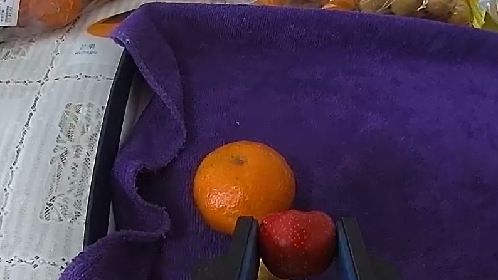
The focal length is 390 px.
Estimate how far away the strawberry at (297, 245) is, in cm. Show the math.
Real size ~ 2.0 cm
Opposite edges: (297, 210), (297, 278)
Apparent size = 278 - 210 = 68 px
Distance from the camera = focal length * real size / apparent size = 390 * 2.0 / 68 = 11.5 cm
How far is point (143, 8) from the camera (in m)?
0.207
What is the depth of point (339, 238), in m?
0.107
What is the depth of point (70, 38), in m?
0.233
